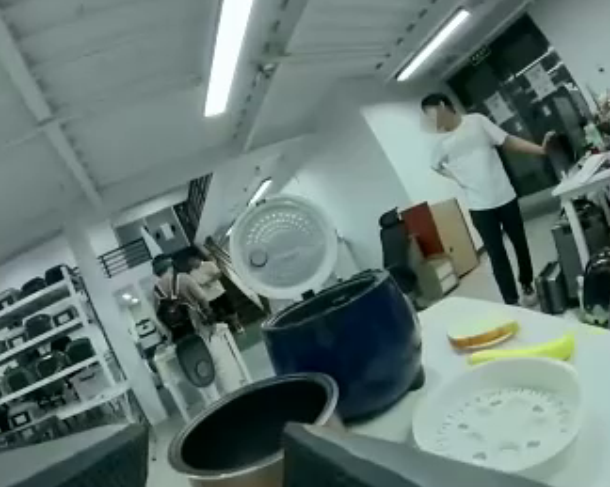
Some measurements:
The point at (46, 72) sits 1.25 metres from the camera.
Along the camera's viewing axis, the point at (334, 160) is 4.28 metres out.
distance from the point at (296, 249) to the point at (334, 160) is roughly 3.78 metres
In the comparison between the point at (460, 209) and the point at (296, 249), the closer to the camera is the point at (296, 249).
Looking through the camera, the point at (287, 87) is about 3.25 metres away.
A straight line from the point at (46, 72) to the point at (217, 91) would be 1.24 metres long.
